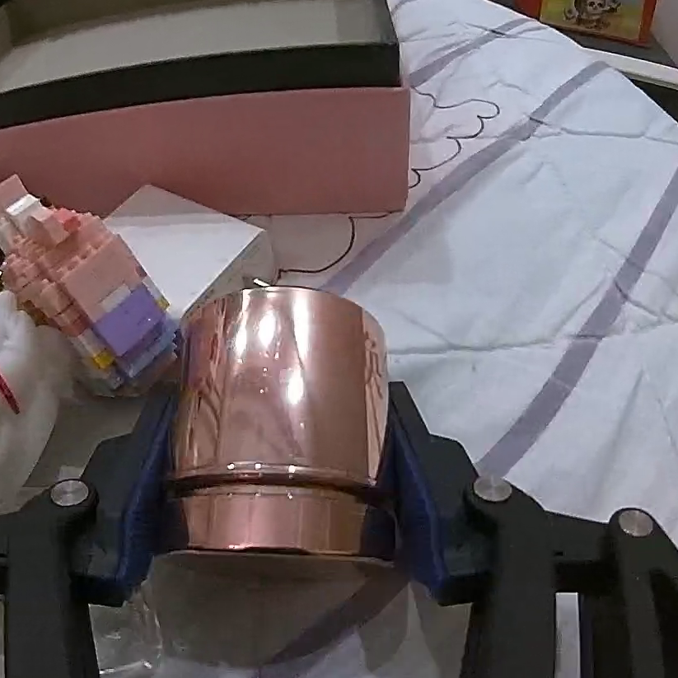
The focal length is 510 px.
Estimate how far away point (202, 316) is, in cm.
10.7
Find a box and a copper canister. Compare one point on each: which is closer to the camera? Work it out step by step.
Box: pixel (576, 0), depth: about 85.4 cm
Copper canister: pixel (278, 435), depth: about 8.5 cm
Comparison: 8.5 < 85.4
Closer: copper canister
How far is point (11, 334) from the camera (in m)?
0.106
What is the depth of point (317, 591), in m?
0.093
